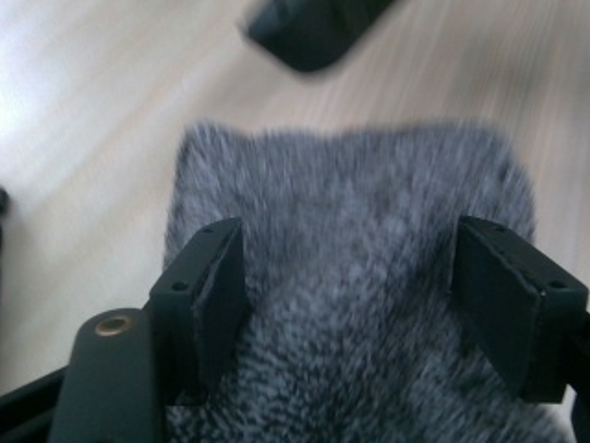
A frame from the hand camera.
Q1. Which sits in front relative to the camera, the spot at 388,76 or the spot at 340,279?
A1. spot at 340,279

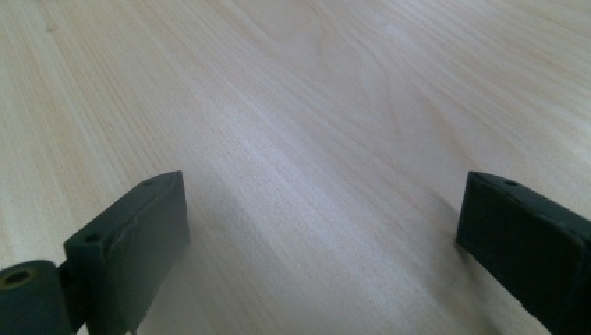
Q2. Which sits in front relative to the camera, the spot at 127,53 or the spot at 512,168?
A2. spot at 512,168

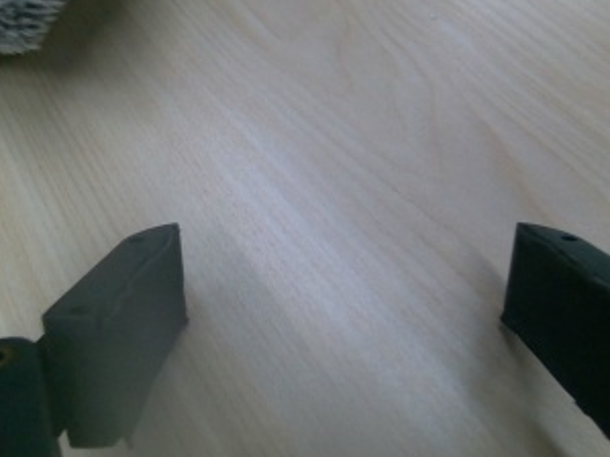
Q3. Which sits in front relative to the camera, the spot at 427,41 or the spot at 566,276?
A3. spot at 566,276

